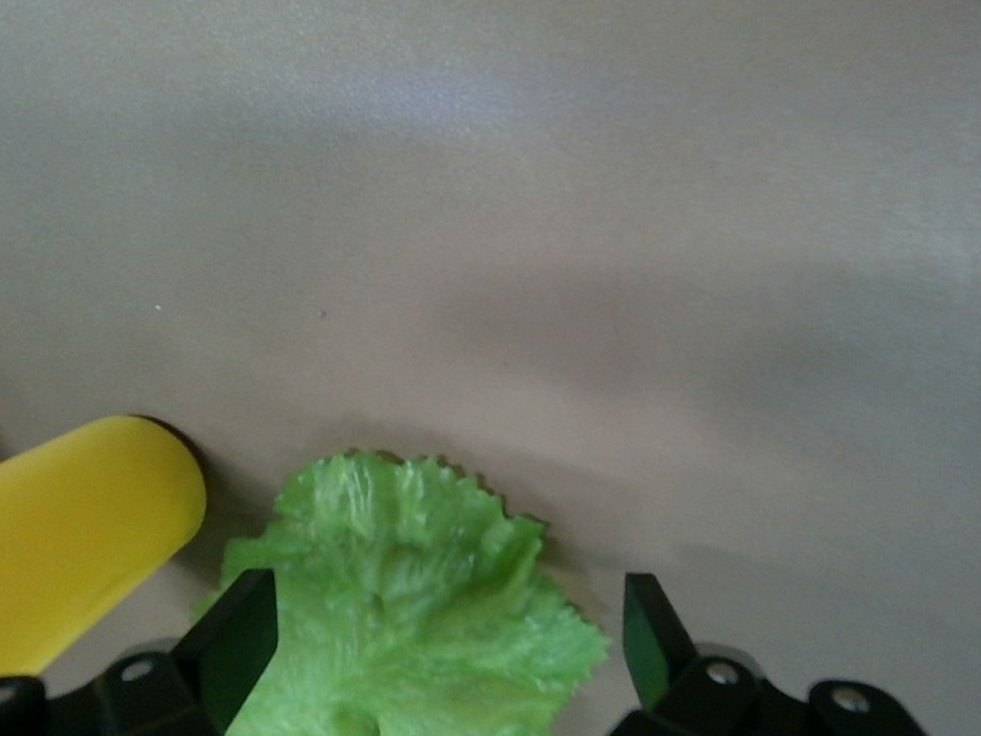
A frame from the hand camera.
- With respect to the gripper, is the lettuce located on the left or on the right?
- left
- Is the separation between the yellow squeeze bottle and the tool tip below 20 centimeters? (yes/no)
- yes
- Measure how far the lettuce sits above or below the gripper's centerline in the wrist view.
- down: 1.8 centimeters
